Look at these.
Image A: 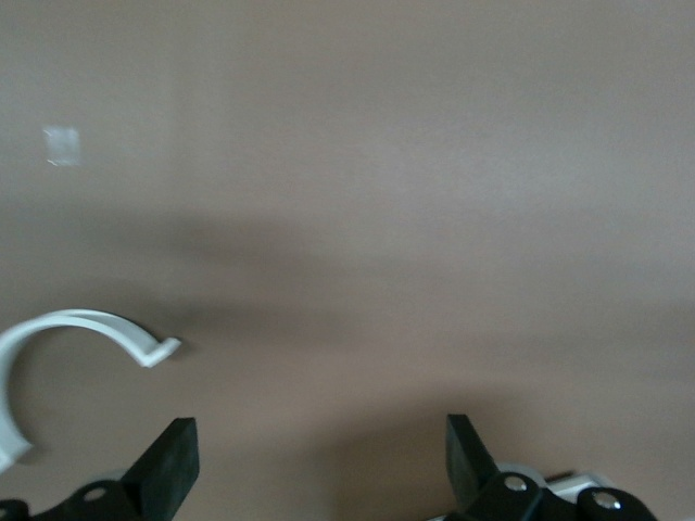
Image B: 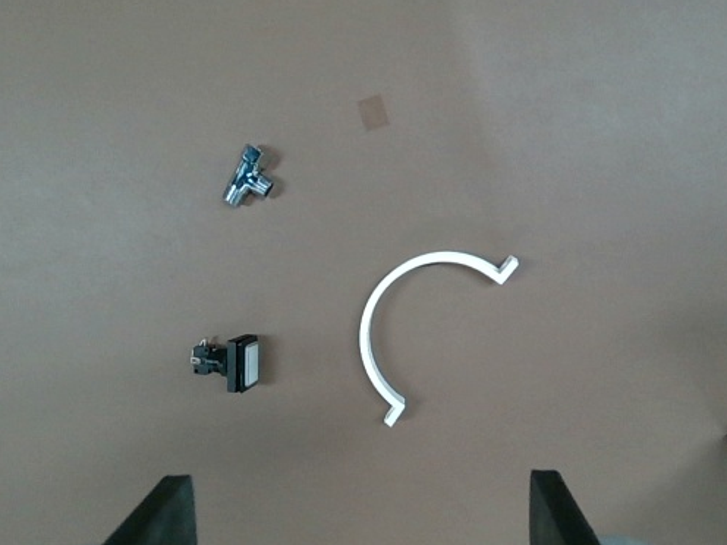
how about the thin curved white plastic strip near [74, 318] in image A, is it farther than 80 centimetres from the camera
No

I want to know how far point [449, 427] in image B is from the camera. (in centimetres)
Approximately 55.5 centimetres

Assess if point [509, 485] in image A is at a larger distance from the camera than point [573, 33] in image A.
No

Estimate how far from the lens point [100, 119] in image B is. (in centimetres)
Approximately 56.3 centimetres

